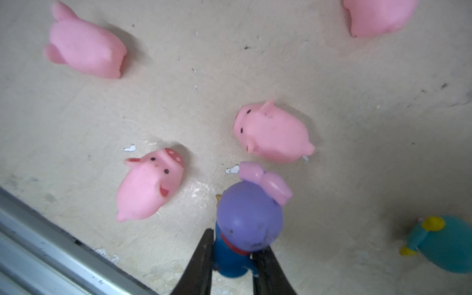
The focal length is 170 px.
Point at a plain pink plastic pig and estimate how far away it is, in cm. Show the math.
Position in the image: (151, 182)
Opposite edges: (123, 180), (175, 191)
Size in the image = sqrt((175 - 123)**2 + (191 - 180)**2) = 53 px
Real size ~ 3.2 cm
Distance = focal length * real size / size in the image = 170 * 3.2 / 53 = 10.3 cm
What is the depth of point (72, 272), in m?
0.137
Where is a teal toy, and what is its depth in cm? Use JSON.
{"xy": [430, 238], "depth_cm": 9.7}
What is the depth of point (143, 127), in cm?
12.6
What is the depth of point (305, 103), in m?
0.117
